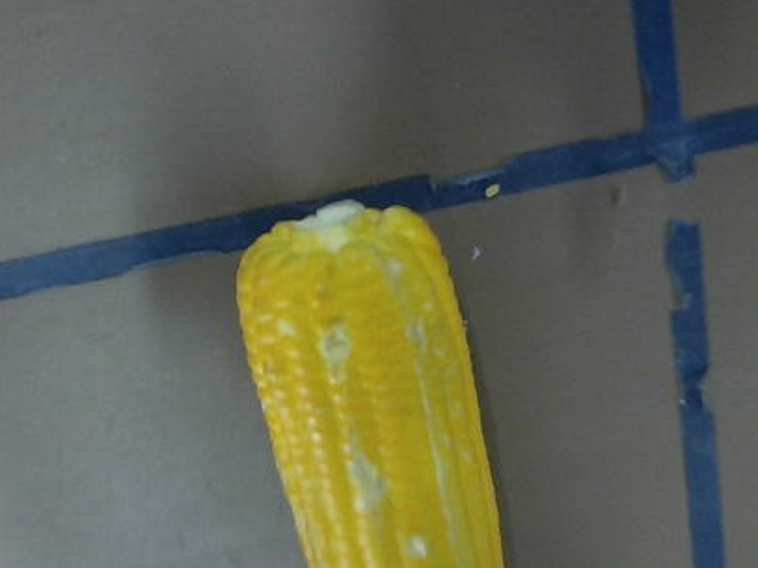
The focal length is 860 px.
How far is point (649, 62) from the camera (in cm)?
21.7
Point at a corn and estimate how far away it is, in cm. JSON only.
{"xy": [347, 298], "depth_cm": 18.5}
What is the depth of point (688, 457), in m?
0.25
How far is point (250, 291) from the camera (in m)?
0.20
